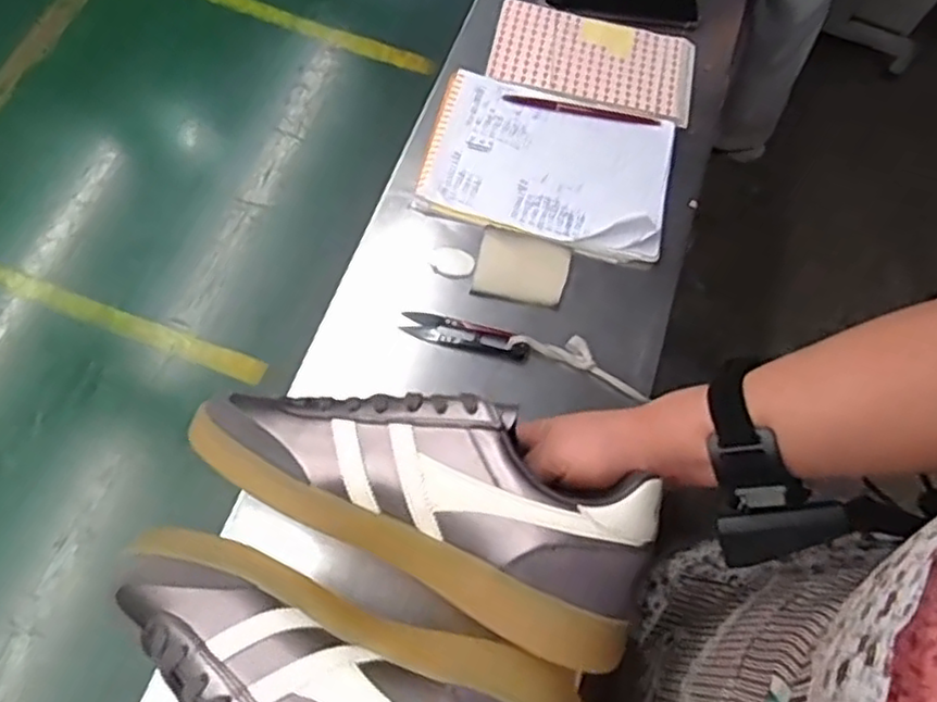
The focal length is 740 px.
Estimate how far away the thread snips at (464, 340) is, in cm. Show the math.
Edge pixels: (401, 324), (529, 351)
Physical size ≈ 10.5 cm
Apparent size = √((529 - 401)² + (351 - 324)²) = 131 px
Distance = focal length × physical size / apparent size = 740 × 10.5 / 131 = 59.3 cm
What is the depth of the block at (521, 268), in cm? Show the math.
Edge pixels: (475, 260), (568, 279)
Physical size ≈ 7.9 cm
Apparent size = √((568 - 475)² + (279 - 260)²) = 95 px
Distance = focal length × physical size / apparent size = 740 × 7.9 / 95 = 61.5 cm
